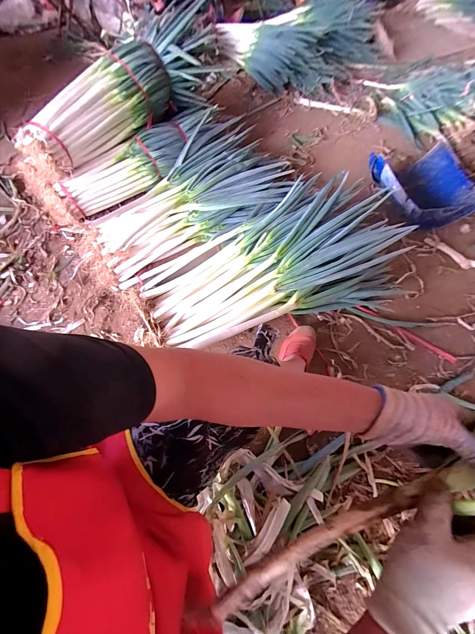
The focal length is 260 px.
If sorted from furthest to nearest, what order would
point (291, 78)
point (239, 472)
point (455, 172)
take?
point (291, 78) > point (455, 172) > point (239, 472)

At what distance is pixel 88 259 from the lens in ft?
3.176

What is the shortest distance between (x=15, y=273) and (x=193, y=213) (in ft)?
2.493

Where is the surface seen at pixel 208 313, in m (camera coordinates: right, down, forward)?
(-0.094, -0.010, 0.803)

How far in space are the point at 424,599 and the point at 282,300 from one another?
0.649 meters

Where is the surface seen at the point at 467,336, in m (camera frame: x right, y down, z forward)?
(0.771, 0.066, 0.973)

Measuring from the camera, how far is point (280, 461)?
71.4cm

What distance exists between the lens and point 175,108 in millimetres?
1200

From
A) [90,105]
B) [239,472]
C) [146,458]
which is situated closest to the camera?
[146,458]

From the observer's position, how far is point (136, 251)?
3.251 feet

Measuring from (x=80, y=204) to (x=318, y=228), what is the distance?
0.987 meters

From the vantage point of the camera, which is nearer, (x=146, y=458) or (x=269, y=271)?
(x=146, y=458)

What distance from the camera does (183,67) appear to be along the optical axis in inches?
44.88

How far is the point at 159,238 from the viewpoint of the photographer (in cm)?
101.9

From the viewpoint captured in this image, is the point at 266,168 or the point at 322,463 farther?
the point at 266,168

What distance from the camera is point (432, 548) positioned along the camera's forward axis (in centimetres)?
25.5

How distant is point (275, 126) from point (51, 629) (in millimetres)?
2030

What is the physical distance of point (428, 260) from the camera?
1.126 m

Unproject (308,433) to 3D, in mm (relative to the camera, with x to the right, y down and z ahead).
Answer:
(188, 322, 752)

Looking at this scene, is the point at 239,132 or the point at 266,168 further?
the point at 239,132

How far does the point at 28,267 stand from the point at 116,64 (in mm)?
905

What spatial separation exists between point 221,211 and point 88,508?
1019mm

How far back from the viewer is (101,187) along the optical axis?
1.078m
